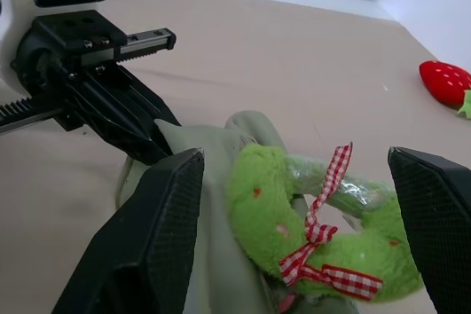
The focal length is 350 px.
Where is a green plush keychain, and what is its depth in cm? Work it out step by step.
Position in the image: (369, 265)
Edges: (323, 293), (326, 168)
Span in pixels = √((326 - 323)² + (293 - 168)²) = 125 px
Real span ≈ 5.1 cm
Depth = focal length × real span / span in pixels = 350 × 5.1 / 125 = 14.3 cm
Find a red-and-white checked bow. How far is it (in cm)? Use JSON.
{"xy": [353, 283], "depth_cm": 13.0}
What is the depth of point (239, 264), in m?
0.148
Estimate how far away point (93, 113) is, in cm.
17.3
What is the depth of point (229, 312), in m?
0.140
